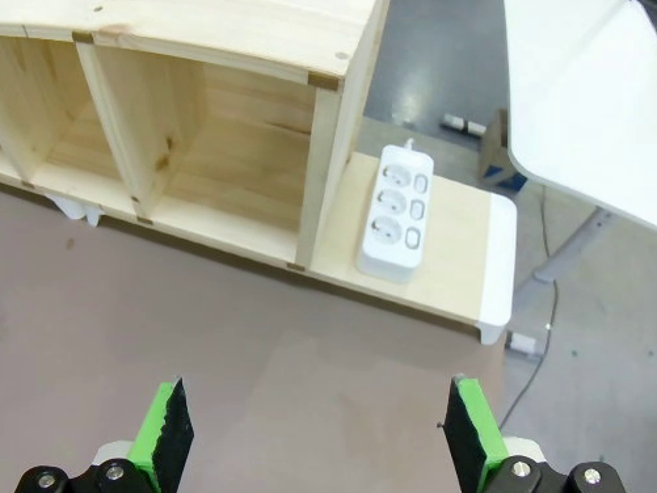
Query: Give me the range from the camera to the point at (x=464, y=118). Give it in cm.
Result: approximately 208 centimetres
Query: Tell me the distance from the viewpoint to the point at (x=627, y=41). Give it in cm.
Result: approximately 112 centimetres
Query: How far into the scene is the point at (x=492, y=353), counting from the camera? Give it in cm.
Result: approximately 57 centimetres
